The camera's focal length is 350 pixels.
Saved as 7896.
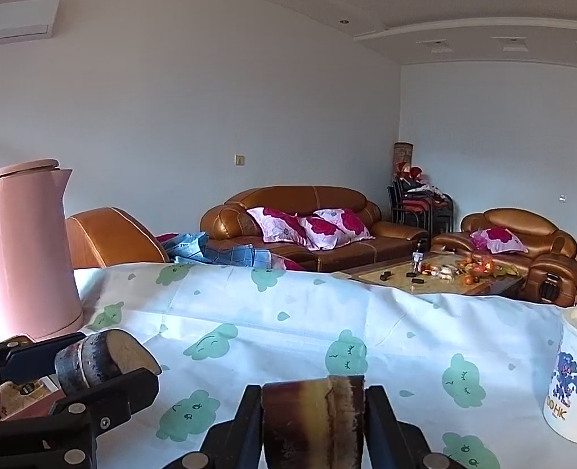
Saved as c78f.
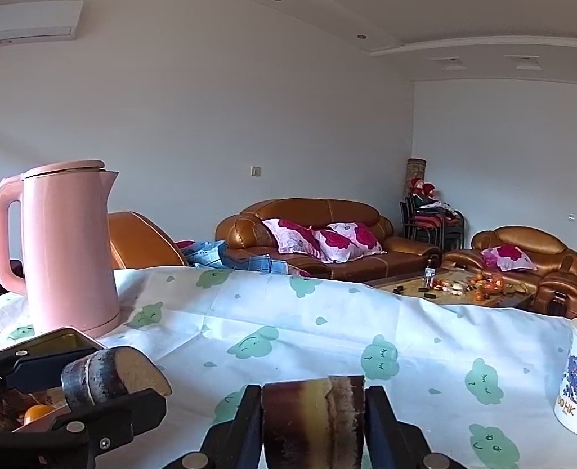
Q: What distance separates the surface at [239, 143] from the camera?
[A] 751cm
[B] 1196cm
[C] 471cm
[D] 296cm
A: D
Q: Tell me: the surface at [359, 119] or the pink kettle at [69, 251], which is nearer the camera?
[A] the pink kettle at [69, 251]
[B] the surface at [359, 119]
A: A
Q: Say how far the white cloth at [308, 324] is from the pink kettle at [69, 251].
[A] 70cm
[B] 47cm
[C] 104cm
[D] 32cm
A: D
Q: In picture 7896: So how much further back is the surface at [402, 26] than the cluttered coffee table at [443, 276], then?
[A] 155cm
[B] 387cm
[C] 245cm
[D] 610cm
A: A
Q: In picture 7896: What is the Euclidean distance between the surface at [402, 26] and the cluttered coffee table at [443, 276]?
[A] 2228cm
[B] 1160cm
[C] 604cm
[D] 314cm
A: D
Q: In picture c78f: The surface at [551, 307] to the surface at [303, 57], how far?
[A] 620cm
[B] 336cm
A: B
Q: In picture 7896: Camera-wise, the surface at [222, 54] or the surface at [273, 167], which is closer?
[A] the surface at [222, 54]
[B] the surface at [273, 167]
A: A
